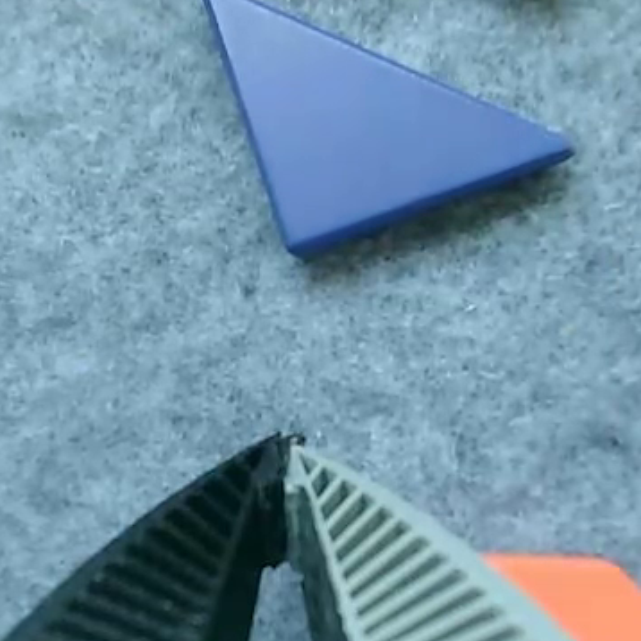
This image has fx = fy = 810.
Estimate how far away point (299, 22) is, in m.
0.127
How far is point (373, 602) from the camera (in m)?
0.088
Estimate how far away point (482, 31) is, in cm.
13.2
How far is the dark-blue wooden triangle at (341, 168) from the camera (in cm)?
12.4
